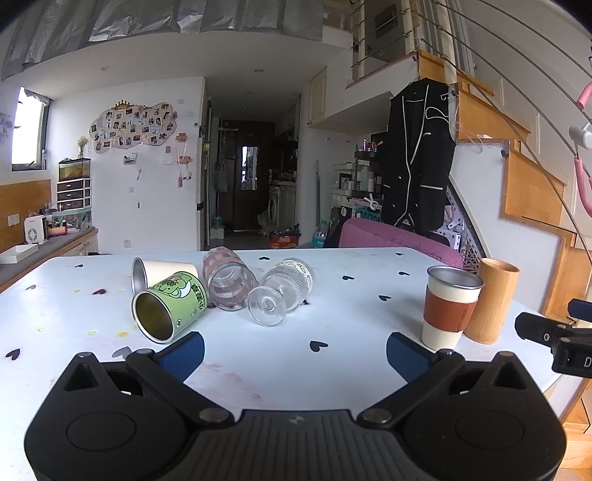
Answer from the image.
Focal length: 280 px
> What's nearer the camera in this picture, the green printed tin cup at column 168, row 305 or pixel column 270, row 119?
the green printed tin cup at column 168, row 305
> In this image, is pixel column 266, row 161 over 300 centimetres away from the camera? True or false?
true
